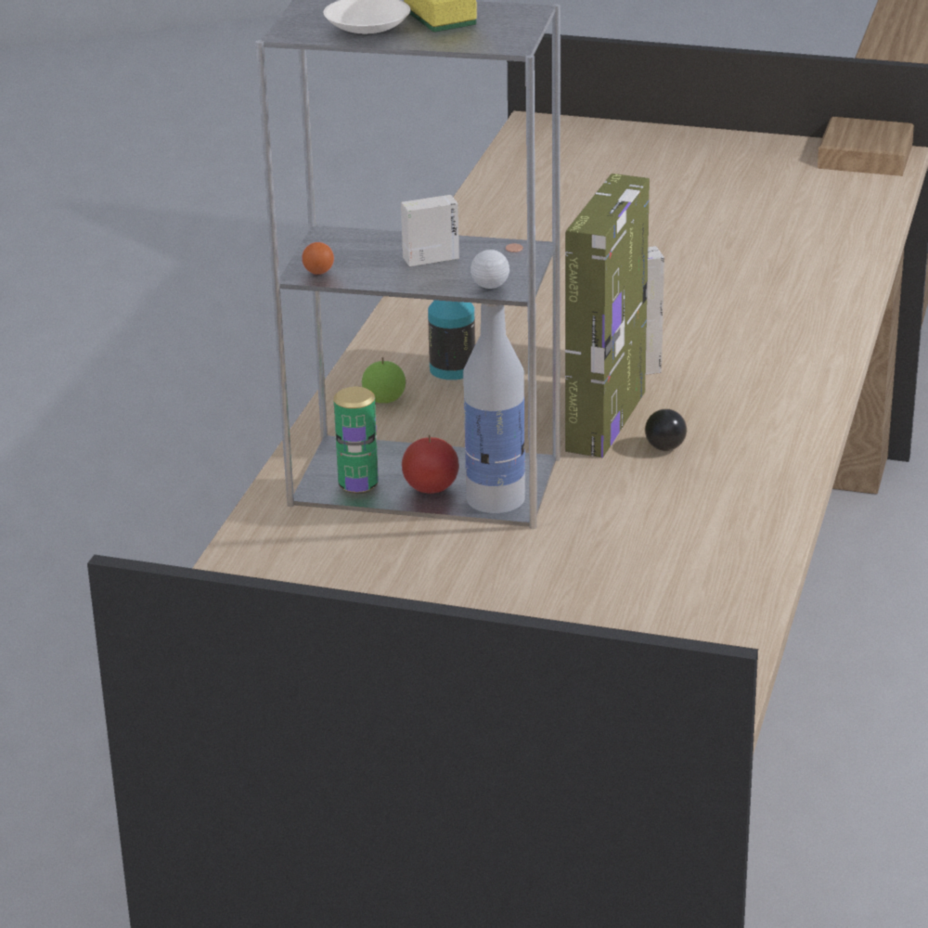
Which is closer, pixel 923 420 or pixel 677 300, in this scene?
pixel 677 300

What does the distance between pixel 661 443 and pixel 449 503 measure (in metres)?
0.306

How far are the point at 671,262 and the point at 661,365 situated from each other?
1.206ft

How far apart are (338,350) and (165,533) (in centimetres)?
74.2

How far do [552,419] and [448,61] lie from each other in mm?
3099

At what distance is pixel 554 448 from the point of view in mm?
3176

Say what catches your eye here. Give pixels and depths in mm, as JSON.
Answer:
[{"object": "bottle", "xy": [450, 338], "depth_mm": 3355}, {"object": "ball", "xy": [317, 258], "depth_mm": 2935}]

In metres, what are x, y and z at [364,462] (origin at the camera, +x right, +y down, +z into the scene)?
(-0.129, -0.002, 3.085)

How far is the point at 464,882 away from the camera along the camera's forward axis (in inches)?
108.73

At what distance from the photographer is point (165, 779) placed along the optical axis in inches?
110.72

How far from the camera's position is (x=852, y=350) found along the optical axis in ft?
11.294

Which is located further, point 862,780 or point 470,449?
point 862,780

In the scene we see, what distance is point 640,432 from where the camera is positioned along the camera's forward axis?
324.7 cm

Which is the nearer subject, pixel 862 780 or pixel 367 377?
pixel 367 377

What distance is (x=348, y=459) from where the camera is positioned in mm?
3083

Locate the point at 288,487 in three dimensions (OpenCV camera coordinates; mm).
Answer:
(-228, 31, 3083)

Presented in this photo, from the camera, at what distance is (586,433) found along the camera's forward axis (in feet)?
10.434

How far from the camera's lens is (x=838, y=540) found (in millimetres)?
4162
